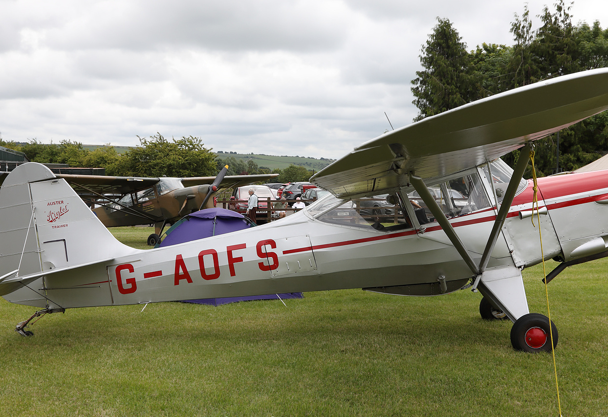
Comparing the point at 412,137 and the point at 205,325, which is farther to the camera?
the point at 205,325

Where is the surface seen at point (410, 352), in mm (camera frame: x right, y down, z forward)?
(1229, 1668, 5183)

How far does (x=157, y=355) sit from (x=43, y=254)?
5.91ft

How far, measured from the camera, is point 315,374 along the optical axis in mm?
4596

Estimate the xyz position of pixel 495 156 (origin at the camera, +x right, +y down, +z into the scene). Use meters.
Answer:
(2.02, -0.54, 4.76)

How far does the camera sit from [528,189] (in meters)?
5.38

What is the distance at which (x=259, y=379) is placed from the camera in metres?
4.52

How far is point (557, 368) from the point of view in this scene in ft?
14.6

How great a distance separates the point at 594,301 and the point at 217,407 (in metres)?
6.44

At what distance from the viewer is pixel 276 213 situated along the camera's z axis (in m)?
20.3

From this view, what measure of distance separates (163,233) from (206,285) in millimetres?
13763

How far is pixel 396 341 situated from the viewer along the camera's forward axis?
221 inches

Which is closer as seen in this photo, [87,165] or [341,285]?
[341,285]

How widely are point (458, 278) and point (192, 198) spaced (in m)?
12.9

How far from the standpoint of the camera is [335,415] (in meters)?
3.69

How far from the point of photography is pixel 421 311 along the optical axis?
7250 mm

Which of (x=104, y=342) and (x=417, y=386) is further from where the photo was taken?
(x=104, y=342)

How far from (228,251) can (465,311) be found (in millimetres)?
3943

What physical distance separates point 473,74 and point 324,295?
26.1 meters

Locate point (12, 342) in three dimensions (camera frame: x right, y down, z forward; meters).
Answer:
(-3.58, 1.65, 5.74)

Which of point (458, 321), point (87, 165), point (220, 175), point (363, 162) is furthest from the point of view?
point (87, 165)

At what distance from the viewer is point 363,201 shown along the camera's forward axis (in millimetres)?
5565

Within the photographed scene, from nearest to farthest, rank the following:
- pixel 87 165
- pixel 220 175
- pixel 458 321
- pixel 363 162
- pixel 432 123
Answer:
1. pixel 432 123
2. pixel 363 162
3. pixel 458 321
4. pixel 220 175
5. pixel 87 165
